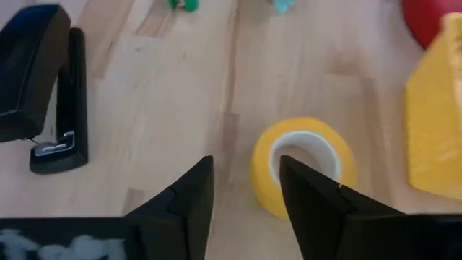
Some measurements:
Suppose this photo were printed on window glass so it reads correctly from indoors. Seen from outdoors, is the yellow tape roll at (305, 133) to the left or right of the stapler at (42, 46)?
left
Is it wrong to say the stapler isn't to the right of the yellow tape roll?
no
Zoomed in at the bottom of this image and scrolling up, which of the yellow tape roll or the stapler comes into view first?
the yellow tape roll
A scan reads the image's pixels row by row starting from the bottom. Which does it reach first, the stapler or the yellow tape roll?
the yellow tape roll
